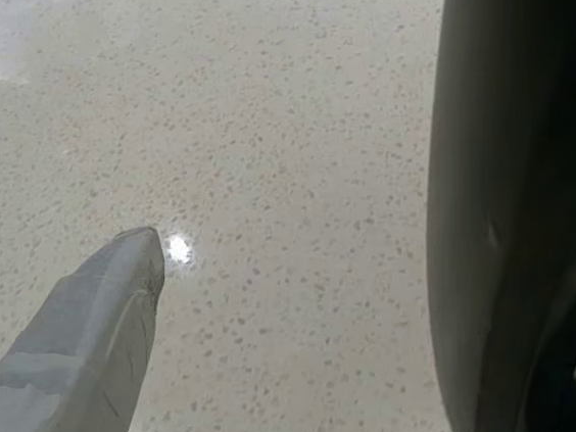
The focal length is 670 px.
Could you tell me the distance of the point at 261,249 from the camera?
0.342 m

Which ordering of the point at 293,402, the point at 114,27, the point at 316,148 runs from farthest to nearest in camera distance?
the point at 114,27
the point at 316,148
the point at 293,402

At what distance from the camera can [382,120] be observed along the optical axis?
0.385 m

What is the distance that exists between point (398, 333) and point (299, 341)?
0.149ft

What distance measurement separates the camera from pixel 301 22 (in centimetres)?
46.6

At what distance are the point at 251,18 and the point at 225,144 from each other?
0.126 meters

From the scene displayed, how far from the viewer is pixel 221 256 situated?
0.345 m

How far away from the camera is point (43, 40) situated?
53.2 cm

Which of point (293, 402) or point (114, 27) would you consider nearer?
point (293, 402)

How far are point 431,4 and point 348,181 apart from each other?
16.1cm

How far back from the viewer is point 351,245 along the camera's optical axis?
0.331m

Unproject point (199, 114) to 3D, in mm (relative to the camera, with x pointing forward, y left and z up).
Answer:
(426, 54, 62)

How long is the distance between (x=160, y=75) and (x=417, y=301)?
0.255 metres

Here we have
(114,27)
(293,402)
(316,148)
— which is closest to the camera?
(293,402)

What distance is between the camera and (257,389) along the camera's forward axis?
0.950 ft

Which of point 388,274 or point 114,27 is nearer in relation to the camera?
point 388,274

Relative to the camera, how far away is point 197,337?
12.42 inches

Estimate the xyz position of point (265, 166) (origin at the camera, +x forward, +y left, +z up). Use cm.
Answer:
(38.1, 1.2, 2.7)

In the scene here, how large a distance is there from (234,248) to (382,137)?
10.5 centimetres

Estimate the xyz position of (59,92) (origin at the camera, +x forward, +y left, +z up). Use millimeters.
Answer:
(480, 155, 83)

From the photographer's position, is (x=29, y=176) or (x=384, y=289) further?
(x=29, y=176)

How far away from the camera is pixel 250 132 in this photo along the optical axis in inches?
15.90

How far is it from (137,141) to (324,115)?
11.7 cm
